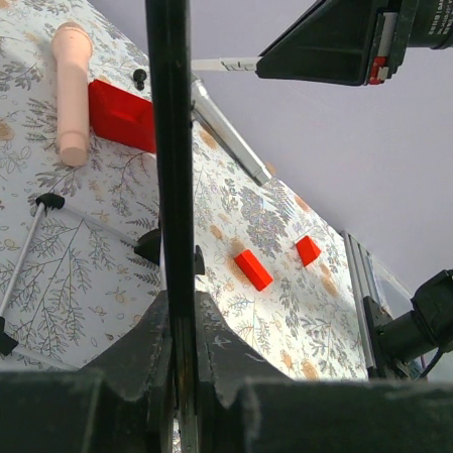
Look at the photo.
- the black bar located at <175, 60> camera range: 65 mm
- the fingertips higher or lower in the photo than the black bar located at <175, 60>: lower
